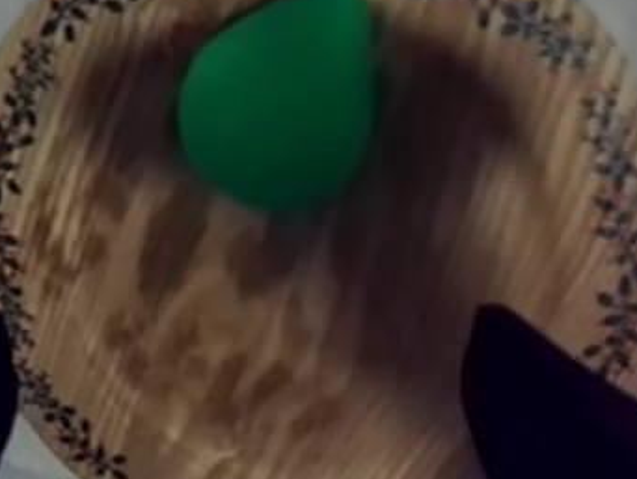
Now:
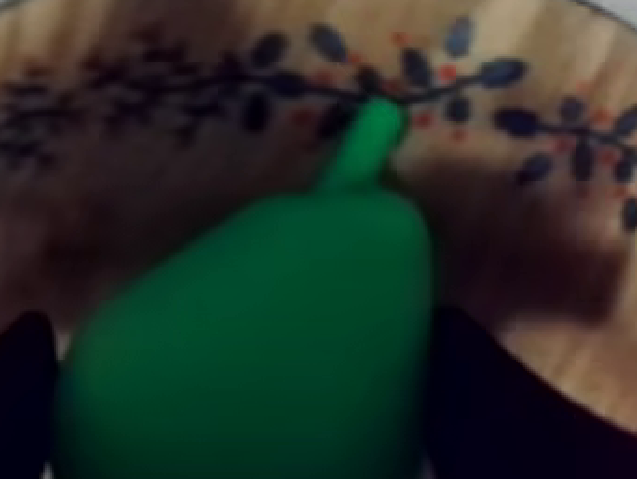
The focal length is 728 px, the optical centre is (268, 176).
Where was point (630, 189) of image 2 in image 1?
[480, 2]
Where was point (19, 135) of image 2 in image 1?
out of view
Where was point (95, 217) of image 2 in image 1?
[203, 7]
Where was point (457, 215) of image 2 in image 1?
[386, 12]
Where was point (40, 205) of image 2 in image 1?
[175, 0]
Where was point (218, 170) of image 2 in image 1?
out of view
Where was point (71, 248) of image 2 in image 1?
[188, 25]
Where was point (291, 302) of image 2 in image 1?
[292, 17]
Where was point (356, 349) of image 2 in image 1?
[321, 40]
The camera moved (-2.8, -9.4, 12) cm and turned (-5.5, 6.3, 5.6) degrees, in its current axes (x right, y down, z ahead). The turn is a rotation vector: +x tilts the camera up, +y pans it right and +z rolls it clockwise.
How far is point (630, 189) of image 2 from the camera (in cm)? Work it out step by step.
Match in image 1: (480, 2)
Lens distortion: too large to triangulate
Depth ≈ 12.5 cm
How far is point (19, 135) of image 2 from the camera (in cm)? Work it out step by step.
Match in image 1: out of view, so can't triangulate
Depth ≈ 13.4 cm
